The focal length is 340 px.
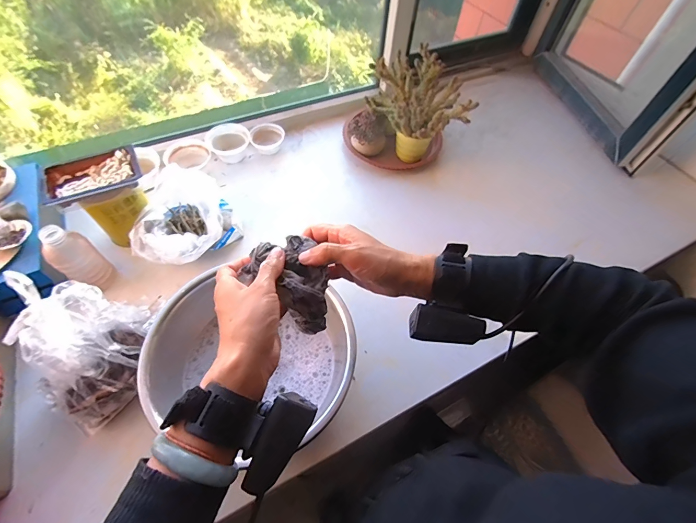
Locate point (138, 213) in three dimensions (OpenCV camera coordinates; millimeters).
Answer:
(-389, -89, 633)

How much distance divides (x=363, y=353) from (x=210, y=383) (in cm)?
36.8

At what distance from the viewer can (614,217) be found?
87.1 cm

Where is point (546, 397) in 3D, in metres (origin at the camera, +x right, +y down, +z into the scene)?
(0.578, 0.395, 0.993)

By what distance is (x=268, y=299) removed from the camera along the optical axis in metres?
0.29

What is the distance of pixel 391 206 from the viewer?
0.80m

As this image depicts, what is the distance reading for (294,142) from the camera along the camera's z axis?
0.86 m

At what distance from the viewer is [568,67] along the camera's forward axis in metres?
1.02

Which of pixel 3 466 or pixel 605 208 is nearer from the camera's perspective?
pixel 3 466

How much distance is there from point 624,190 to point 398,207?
1.897 feet

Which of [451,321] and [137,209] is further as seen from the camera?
[137,209]

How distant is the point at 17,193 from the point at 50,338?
0.40 metres

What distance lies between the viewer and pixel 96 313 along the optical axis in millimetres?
446

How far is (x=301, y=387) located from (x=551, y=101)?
3.370 ft

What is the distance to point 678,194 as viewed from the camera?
2.690 feet

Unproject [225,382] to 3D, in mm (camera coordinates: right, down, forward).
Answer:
(-90, 89, 250)

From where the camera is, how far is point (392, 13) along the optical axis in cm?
81.2

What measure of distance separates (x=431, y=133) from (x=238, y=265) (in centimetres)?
57.5

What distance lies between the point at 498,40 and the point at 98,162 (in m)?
1.25

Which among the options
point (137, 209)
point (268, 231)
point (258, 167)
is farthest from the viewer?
point (258, 167)

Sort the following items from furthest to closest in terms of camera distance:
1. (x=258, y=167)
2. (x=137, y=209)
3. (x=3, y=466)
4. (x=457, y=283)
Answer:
(x=258, y=167)
(x=137, y=209)
(x=3, y=466)
(x=457, y=283)

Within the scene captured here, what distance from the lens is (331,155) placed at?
0.84 m

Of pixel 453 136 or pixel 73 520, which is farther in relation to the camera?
pixel 453 136
